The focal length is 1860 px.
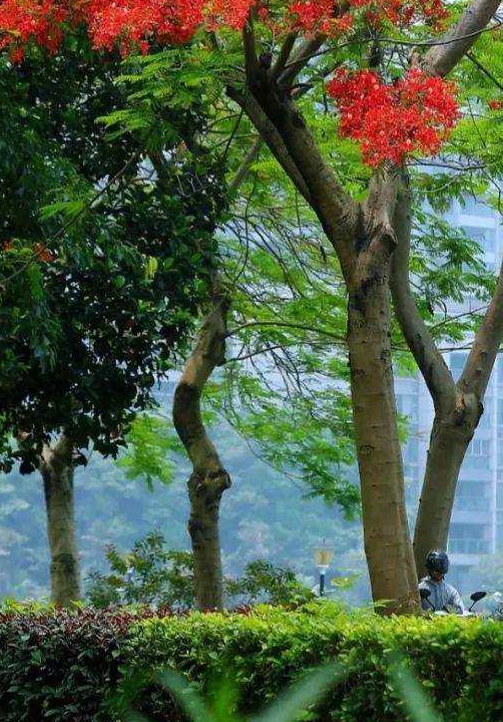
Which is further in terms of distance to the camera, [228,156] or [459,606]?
[228,156]

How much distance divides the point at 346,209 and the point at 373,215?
21 centimetres

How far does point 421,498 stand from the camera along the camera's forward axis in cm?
1795

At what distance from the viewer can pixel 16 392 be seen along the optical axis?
21526 mm

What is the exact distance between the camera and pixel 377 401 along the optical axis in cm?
1309

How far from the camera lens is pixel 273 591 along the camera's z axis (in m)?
29.9

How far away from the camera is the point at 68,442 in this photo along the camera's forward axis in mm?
25573

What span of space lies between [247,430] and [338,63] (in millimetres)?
14541

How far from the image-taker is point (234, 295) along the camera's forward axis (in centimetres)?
2392

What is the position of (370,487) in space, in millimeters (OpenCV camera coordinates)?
(840, 896, 13118)

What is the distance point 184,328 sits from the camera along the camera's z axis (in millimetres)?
21604

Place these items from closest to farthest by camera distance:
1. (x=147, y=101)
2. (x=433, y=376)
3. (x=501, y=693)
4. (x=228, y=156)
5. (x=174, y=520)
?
(x=501, y=693), (x=147, y=101), (x=433, y=376), (x=228, y=156), (x=174, y=520)

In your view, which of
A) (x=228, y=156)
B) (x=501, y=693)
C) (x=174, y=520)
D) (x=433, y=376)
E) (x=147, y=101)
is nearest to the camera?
(x=501, y=693)

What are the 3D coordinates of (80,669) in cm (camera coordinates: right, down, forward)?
(-134, 243, 1479)

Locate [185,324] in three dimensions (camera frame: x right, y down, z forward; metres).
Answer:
(-0.75, -0.42, 21.45)

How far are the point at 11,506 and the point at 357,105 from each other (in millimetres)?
62499

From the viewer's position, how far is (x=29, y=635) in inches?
606

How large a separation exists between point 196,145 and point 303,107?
1440 mm

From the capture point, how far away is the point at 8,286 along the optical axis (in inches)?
703

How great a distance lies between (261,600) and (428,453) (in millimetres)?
12976

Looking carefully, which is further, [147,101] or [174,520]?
[174,520]

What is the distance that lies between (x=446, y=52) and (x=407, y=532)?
367 cm

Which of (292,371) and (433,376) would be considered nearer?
(433,376)
